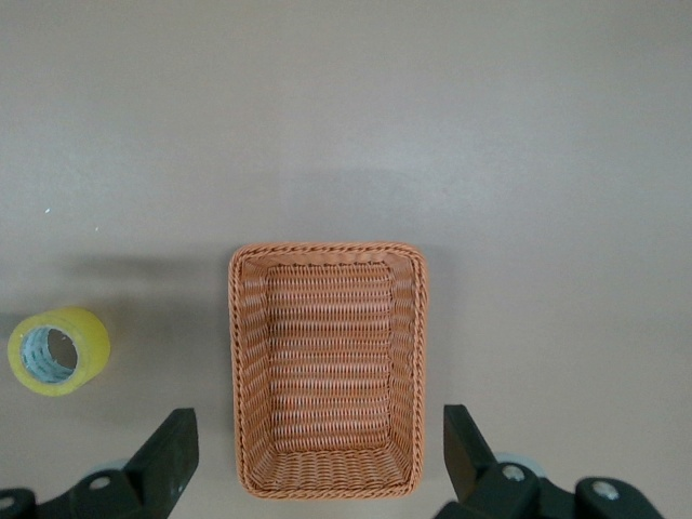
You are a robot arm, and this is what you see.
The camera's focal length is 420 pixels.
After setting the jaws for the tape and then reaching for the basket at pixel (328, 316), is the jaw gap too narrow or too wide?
Too narrow
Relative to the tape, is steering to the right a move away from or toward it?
Away from
